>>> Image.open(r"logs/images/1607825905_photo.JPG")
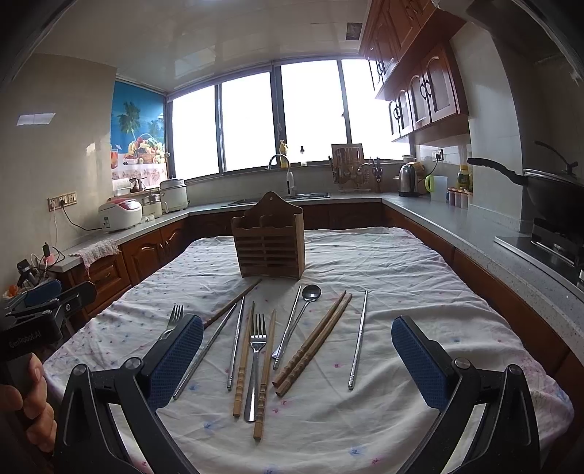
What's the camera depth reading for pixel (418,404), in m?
0.16 m
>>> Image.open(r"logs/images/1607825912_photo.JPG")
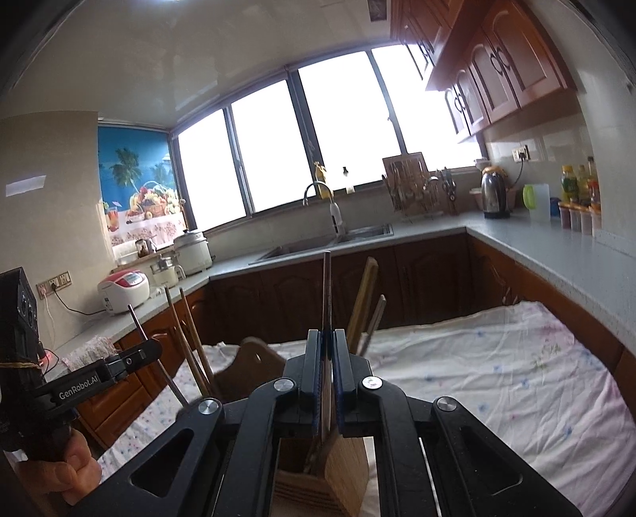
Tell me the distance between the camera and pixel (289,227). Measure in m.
1.81 m
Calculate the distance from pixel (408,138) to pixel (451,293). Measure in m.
1.19 m
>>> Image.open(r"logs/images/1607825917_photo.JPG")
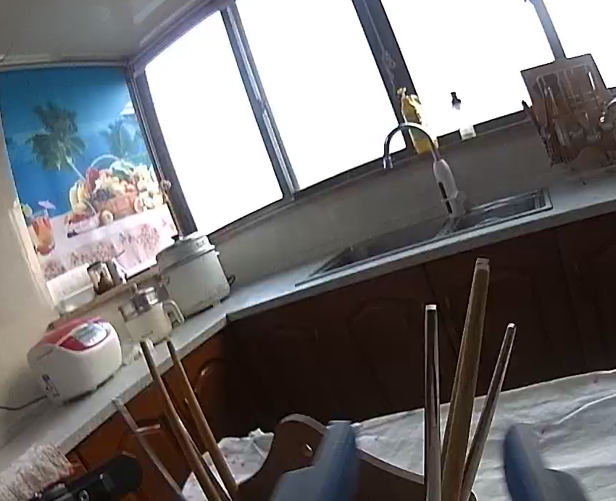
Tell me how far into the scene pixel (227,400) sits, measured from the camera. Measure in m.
1.39 m
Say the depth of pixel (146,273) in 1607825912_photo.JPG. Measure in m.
1.28 m
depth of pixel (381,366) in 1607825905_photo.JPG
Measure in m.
0.23 m
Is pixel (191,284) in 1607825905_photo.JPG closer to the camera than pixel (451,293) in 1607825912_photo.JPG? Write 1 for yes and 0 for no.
1
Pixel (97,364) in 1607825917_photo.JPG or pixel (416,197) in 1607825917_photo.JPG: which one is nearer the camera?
pixel (97,364) in 1607825917_photo.JPG
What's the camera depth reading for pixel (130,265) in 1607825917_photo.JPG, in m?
2.06 m
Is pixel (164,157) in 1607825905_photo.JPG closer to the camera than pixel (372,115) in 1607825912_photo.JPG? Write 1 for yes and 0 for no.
0
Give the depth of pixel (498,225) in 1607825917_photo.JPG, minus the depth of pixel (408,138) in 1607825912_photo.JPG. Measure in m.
-0.47 m
